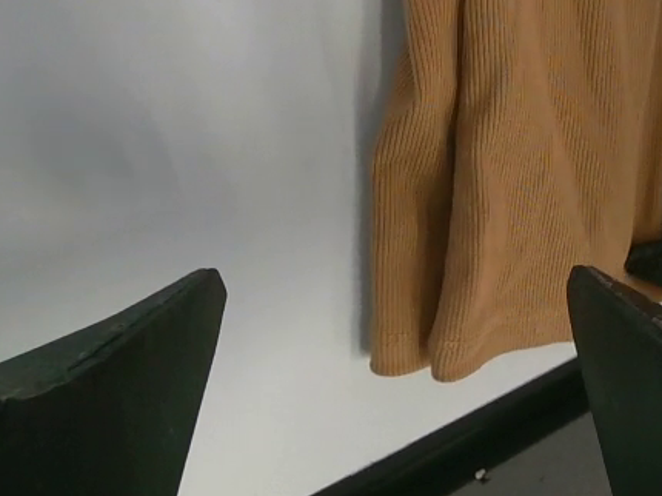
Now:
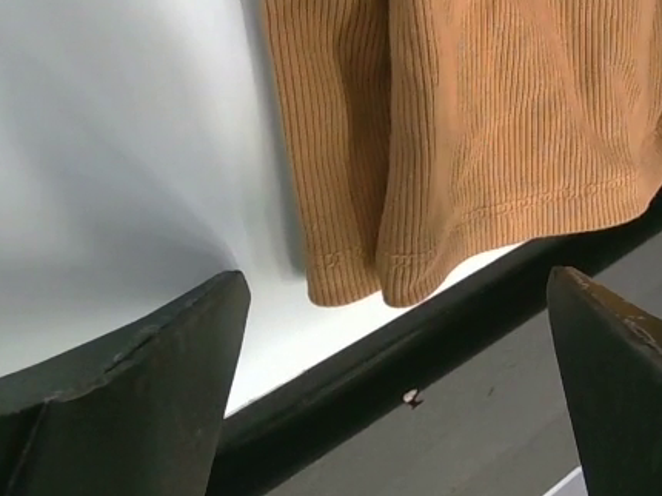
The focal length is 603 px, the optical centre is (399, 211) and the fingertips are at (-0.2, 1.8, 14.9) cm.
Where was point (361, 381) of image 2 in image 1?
[441, 459]
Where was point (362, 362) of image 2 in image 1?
[441, 446]
